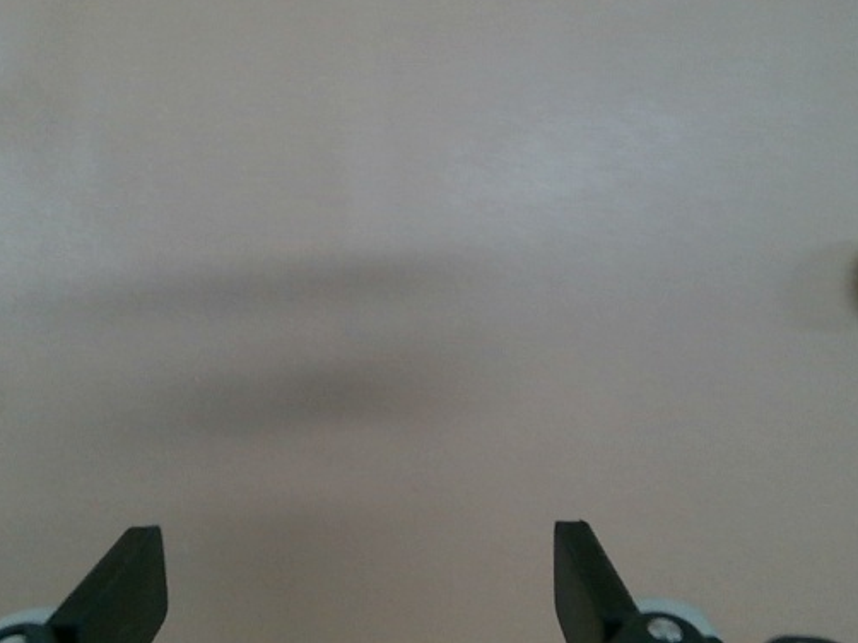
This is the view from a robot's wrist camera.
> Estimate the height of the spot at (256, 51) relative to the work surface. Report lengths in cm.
Its height is 0.0cm.
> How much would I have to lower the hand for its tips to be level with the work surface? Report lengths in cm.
The drop is 35.7cm.
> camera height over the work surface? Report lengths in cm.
The camera is at 51.1cm.
